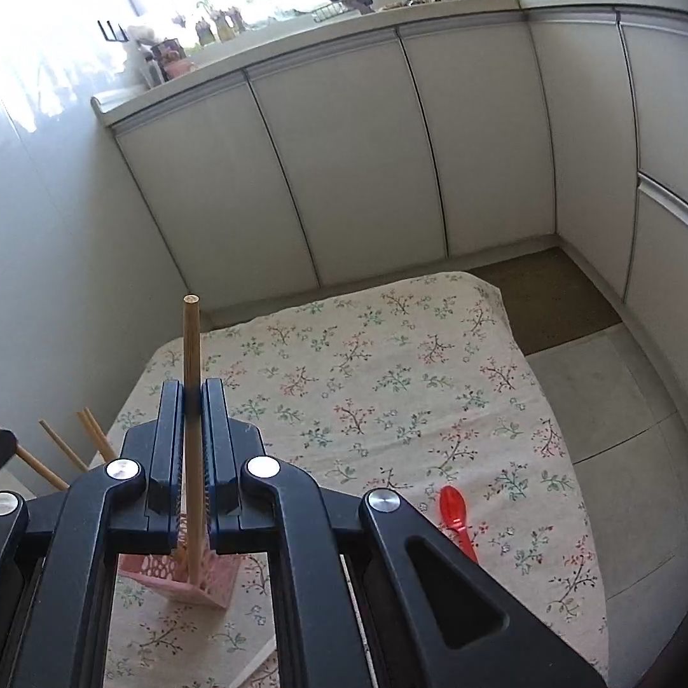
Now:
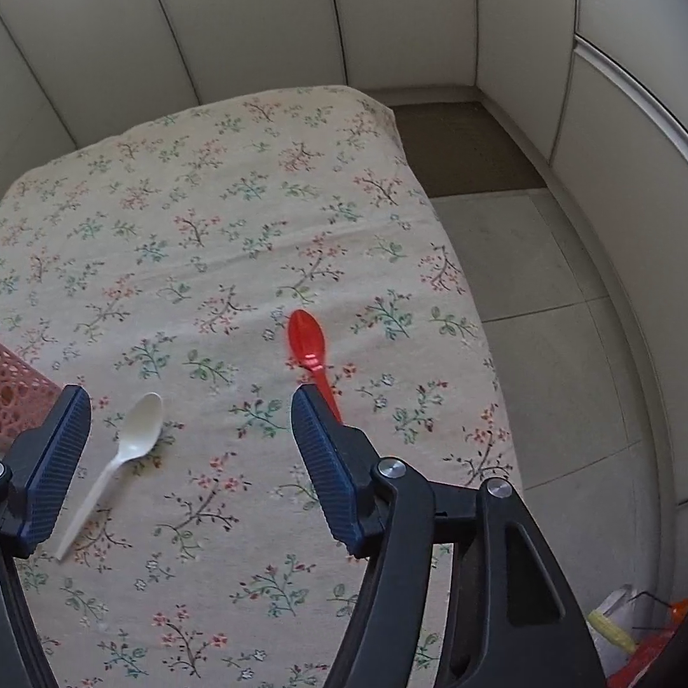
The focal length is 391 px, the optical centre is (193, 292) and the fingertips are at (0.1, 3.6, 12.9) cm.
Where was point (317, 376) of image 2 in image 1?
[461, 535]
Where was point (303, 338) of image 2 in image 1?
[450, 508]
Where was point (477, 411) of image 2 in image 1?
[573, 542]
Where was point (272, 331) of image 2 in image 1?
[426, 504]
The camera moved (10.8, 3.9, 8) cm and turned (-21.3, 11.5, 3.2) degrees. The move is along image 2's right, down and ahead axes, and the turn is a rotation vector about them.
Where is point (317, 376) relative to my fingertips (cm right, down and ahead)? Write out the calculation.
In image 1: (461, 535)
Lens distortion: too large to triangulate
Estimated depth ≈ 27.3 cm
Right of the camera ≈ 9.2 cm
Down from the camera ≈ 6.2 cm
Offset = (right, down, depth) − fingertips = (9.2, 6.2, 27.3) − (0.1, 3.6, 12.9) = (9.1, 2.6, 14.4) cm
Between the fingers? no
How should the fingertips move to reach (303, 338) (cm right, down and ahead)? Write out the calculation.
In image 1: (450, 508)
Lens distortion: too large to triangulate
Estimated depth ≈ 29.2 cm
Right of the camera ≈ 8.5 cm
Down from the camera ≈ 3.6 cm
Offset = (right, down, depth) − fingertips = (8.5, 3.6, 29.2) − (0.1, 3.6, 12.9) = (8.4, 0.0, 16.3) cm
Between the fingers? no
